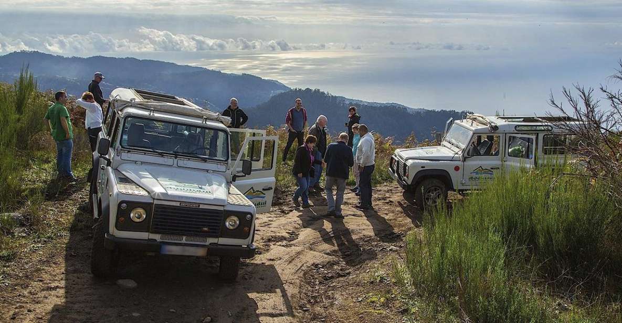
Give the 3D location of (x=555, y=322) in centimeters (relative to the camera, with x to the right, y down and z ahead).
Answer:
(247, 162, 577)

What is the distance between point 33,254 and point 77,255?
1.85 ft

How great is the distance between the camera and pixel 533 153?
38.8ft

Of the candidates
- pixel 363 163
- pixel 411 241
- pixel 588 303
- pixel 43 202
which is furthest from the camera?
pixel 363 163

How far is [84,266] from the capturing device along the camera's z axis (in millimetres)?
7648

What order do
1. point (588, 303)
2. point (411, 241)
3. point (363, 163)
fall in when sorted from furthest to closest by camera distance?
point (363, 163) > point (411, 241) > point (588, 303)

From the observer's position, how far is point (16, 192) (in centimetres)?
966

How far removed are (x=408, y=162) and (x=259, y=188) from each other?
4202 mm

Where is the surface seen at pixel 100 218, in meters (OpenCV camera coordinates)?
(-2.60, 0.71, 7.07)

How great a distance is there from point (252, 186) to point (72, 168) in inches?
242

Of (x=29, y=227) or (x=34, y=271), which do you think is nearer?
(x=34, y=271)

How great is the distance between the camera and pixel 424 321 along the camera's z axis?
6293 mm

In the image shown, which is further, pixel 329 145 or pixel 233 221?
pixel 329 145

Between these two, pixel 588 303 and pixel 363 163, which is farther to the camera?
pixel 363 163

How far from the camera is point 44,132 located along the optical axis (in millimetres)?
14297

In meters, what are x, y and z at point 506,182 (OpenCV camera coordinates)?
(3.00, 0.33, 8.80)

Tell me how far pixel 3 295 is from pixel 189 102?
4.87m

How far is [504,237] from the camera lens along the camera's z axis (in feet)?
26.1

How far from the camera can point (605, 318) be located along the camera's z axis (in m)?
6.11

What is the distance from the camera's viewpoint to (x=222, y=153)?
8430 mm

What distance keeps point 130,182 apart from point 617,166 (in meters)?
6.32

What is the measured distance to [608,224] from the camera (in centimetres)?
774

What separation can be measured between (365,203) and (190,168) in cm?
499
